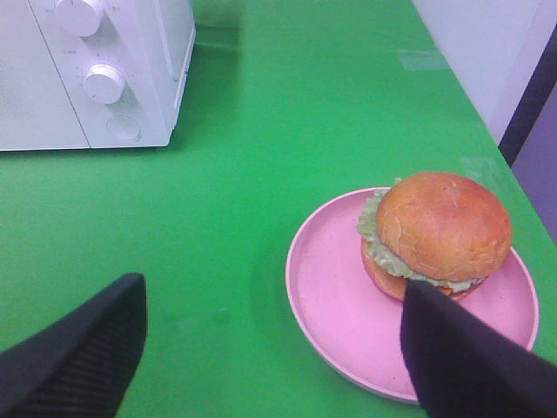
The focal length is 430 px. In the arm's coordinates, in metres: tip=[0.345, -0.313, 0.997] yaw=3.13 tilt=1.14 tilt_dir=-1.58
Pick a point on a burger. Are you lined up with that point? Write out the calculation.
Burger: pixel (439, 230)
Spot straight below the gripper: below the image
Offset right in the image ≈ 0.122 m
Offset up in the image ≈ 0.141 m
Image right, in the arm's axes = (cos(yaw), sin(yaw)) = (cos(3.13), sin(3.13)) = (-1.000, 0.012)
Image up, in the arm's axes = (-sin(yaw), cos(yaw)) = (-0.012, -1.000)
Move = offset right × image right + offset up × image up = 0.122 × (-1.000, 0.012) + 0.141 × (-0.012, -1.000) = (-0.124, -0.140) m
Goal = tip + move = (0.345, -0.313) + (-0.124, -0.140) = (0.221, -0.453) m
Length of the move = √((-0.124)² + (-0.140)²) = 0.187 m
Lined up (within 0.02 m)? 0.187 ≥ 0.02, so no
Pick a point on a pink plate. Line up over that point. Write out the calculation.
Pink plate: pixel (335, 305)
Spot straight below the gripper: below the image
Offset right in the image ≈ 0.054 m
Offset up in the image ≈ 0.131 m
Image right, in the arm's axes = (cos(yaw), sin(yaw)) = (cos(3.13), sin(3.13)) = (-1.000, 0.012)
Image up, in the arm's axes = (-sin(yaw), cos(yaw)) = (-0.012, -1.000)
Move = offset right × image right + offset up × image up = 0.054 × (-1.000, 0.012) + 0.131 × (-0.012, -1.000) = (-0.056, -0.130) m
Goal = tip + move = (0.345, -0.313) + (-0.056, -0.130) = (0.289, -0.443) m
Length of the move = √((-0.056)² + (-0.130)²) = 0.142 m
Already lined up (within 0.02 m)? 0.142 ≥ 0.02, so no
